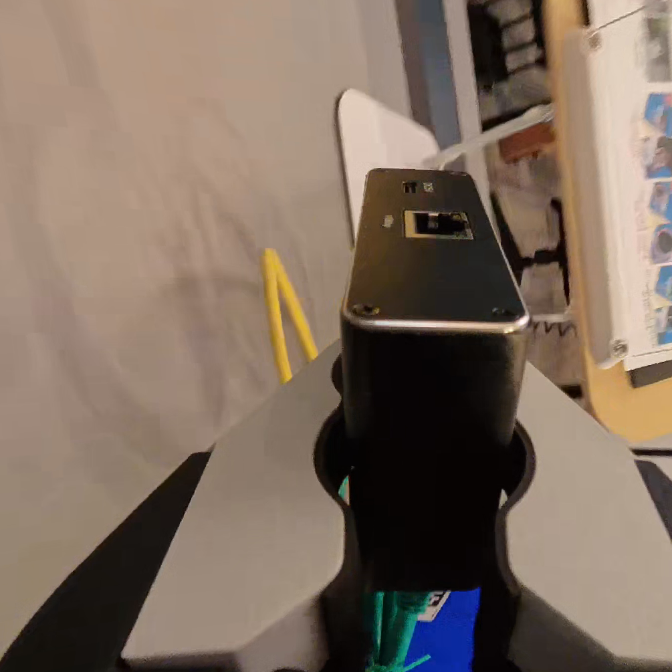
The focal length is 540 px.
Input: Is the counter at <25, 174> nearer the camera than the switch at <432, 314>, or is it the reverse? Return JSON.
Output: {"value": "switch"}
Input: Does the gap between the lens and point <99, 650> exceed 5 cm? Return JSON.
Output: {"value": true}
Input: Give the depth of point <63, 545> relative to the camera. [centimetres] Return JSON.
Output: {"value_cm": 22.7}
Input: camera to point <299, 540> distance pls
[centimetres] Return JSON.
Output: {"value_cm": 7.6}
